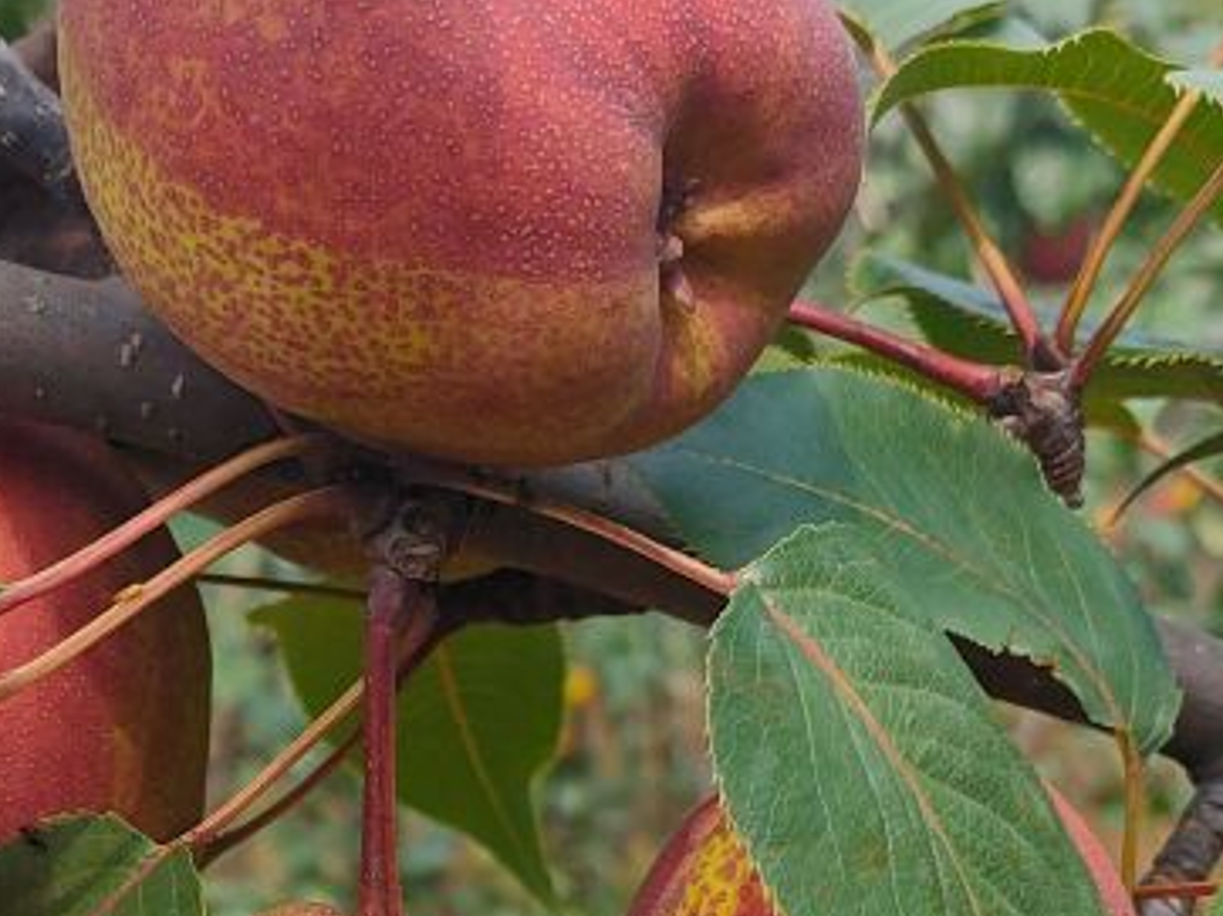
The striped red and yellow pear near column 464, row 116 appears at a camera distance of 32.1 centimetres.
